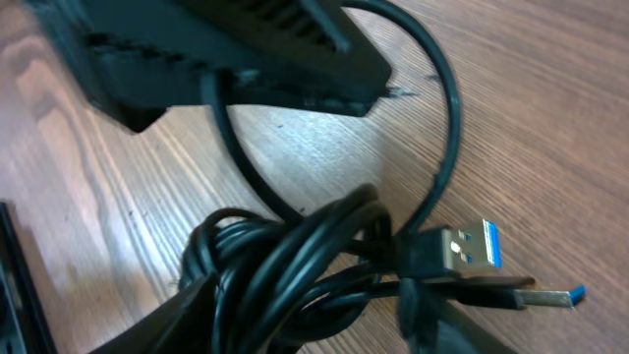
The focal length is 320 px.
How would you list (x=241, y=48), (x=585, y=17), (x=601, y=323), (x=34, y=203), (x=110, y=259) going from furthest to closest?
(x=34, y=203) → (x=110, y=259) → (x=585, y=17) → (x=601, y=323) → (x=241, y=48)

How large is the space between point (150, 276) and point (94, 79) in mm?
235

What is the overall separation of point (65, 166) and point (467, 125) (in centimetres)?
43.0

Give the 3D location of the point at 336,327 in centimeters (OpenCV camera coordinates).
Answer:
(1.0, 6.2, 13.0)

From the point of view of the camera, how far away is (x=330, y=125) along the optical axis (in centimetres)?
27.3

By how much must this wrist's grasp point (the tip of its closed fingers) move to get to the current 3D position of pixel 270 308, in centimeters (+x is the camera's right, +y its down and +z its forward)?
(-1.2, 0.6, 0.4)

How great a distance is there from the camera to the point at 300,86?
0.274ft

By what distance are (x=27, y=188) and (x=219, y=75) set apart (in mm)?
442

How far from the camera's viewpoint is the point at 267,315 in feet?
0.324

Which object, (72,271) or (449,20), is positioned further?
(72,271)

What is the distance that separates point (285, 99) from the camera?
90 millimetres

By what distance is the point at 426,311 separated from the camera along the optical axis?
0.248 feet

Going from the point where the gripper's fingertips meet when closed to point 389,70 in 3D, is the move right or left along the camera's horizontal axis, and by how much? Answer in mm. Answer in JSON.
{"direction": "right", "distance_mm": 22}

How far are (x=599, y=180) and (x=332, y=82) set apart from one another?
21.2cm

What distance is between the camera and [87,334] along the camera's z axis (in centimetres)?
28.9

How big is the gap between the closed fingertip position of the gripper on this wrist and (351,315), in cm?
4.8

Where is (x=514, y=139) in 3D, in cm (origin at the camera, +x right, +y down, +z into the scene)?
(14.2, -2.6, 22.2)

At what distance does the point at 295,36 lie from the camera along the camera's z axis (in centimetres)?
8.1

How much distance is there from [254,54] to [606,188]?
23.3 cm

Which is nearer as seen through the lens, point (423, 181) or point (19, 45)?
point (423, 181)

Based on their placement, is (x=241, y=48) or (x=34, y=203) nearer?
(x=241, y=48)

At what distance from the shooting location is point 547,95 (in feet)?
0.733

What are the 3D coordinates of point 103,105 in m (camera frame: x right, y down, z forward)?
(-0.073, -0.025, 0.111)

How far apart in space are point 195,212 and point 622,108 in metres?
0.330

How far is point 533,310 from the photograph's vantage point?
0.189m

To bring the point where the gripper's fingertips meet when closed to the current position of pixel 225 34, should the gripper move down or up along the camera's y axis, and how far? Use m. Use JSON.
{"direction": "up", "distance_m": 0.068}

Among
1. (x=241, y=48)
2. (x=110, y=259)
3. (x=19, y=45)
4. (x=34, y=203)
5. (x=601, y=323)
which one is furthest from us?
(x=19, y=45)
